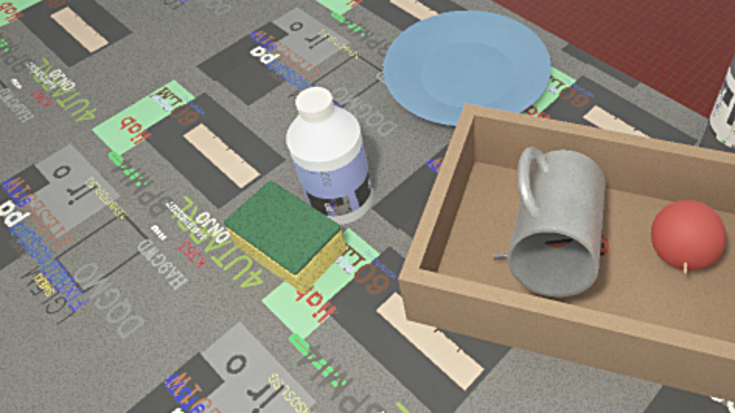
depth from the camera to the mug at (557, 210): 527 mm
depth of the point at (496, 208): 651 mm
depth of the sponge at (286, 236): 621 mm
